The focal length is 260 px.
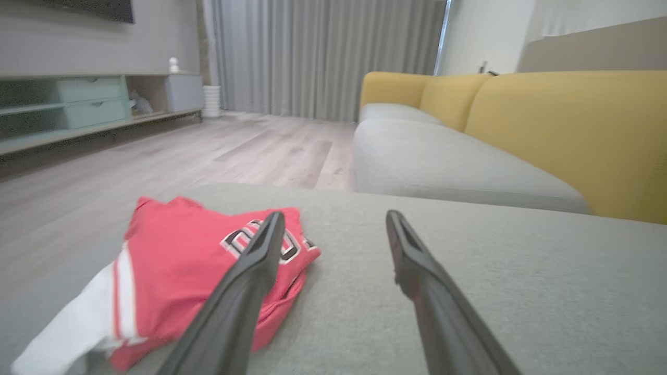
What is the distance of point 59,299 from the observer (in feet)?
0.708

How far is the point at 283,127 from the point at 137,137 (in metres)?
1.388

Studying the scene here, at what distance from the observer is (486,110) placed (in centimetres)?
137.2

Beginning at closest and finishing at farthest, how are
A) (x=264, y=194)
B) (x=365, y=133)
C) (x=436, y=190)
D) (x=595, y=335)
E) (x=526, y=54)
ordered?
(x=595, y=335) < (x=264, y=194) < (x=436, y=190) < (x=365, y=133) < (x=526, y=54)

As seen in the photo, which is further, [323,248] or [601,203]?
[601,203]

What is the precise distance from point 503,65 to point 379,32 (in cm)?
200.2

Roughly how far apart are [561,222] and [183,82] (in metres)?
2.878

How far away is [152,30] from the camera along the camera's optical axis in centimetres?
236.1

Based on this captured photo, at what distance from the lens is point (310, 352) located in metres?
0.183

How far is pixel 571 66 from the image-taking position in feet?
3.923

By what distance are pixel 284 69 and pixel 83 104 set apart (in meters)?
2.493

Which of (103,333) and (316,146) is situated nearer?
(103,333)

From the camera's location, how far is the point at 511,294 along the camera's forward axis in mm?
243

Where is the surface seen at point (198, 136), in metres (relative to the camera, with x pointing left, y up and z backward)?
(1.197, 0.557, -2.247)

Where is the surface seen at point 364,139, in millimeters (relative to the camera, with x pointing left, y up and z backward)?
(-151, 290, -1235)

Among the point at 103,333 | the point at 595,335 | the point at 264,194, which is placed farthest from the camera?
the point at 264,194

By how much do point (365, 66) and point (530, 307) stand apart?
371.9cm

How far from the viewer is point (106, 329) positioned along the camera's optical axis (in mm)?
157

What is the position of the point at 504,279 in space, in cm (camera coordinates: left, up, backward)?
(-17.8, -8.4, -26.0)

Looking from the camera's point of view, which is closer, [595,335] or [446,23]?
[595,335]

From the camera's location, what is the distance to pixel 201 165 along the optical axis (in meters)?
1.581

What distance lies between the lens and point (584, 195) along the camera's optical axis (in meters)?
0.720

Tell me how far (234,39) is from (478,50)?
9.875ft
